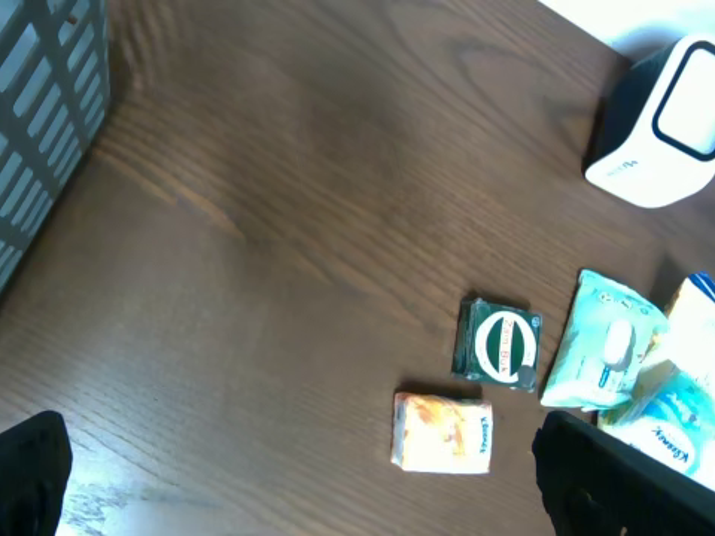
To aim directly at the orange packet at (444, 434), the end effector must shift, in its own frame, down.
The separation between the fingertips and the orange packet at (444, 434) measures 29.3 cm.
